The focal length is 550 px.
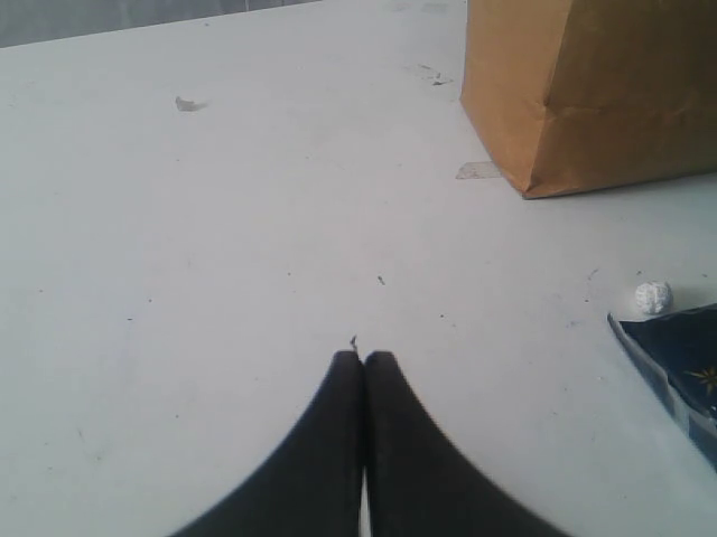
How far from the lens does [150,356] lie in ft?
0.943

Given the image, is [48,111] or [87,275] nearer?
[87,275]

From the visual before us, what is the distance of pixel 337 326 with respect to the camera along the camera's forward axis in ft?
0.976

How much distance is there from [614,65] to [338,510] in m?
0.314

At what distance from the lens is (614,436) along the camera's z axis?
246 mm

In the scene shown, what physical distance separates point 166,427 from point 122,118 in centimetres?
31.4

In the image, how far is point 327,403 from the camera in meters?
0.092

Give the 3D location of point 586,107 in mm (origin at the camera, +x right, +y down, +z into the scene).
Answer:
(136, -81, 330)

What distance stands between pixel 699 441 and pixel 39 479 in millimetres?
284

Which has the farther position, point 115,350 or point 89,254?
point 89,254

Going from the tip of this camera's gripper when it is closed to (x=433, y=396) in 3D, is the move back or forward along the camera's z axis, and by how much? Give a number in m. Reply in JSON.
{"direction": "forward", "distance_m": 0.144}

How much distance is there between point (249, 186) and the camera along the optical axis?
397 mm

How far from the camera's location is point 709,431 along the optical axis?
0.756 feet

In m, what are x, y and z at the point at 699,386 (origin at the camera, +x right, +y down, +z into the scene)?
(0.148, 0.062, 0.241)

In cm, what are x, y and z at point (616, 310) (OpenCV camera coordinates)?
(14.0, 3.6, 30.0)

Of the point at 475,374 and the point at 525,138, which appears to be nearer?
the point at 475,374

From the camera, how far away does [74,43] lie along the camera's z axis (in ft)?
1.991

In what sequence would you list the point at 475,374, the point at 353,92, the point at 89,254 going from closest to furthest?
the point at 475,374 < the point at 89,254 < the point at 353,92

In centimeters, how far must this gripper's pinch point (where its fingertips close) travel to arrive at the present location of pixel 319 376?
16.0

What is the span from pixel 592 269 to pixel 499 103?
5.25 inches

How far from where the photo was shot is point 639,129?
13.37 inches

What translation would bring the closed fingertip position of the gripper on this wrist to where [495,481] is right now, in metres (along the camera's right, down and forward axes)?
(0.056, 0.068, 0.113)

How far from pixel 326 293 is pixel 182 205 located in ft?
0.442

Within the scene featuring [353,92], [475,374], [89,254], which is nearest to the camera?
[475,374]

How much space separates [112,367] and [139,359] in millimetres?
13

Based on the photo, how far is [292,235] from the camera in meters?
0.355

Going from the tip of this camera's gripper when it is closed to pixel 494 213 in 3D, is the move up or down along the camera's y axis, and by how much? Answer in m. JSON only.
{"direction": "up", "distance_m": 0.052}
